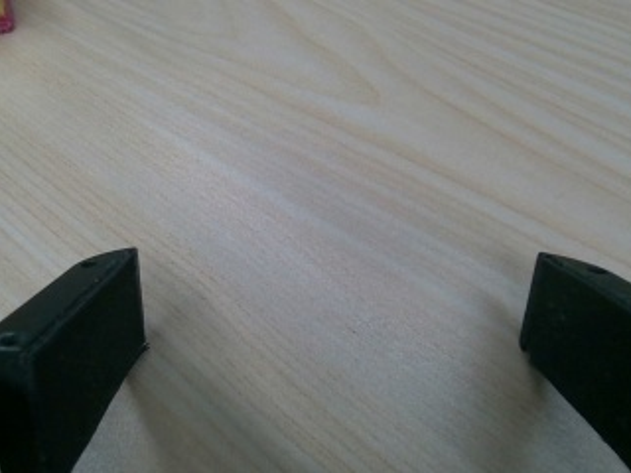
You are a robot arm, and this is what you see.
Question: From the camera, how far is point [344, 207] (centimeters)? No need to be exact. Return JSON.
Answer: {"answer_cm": 12}

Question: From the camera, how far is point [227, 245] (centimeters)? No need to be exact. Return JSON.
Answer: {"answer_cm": 11}

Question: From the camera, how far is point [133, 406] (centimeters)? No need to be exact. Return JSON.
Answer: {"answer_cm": 9}

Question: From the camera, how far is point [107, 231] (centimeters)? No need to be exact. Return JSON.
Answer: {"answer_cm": 11}

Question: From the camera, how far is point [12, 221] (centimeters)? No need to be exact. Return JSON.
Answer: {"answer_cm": 11}

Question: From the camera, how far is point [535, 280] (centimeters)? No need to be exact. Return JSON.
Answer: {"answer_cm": 9}

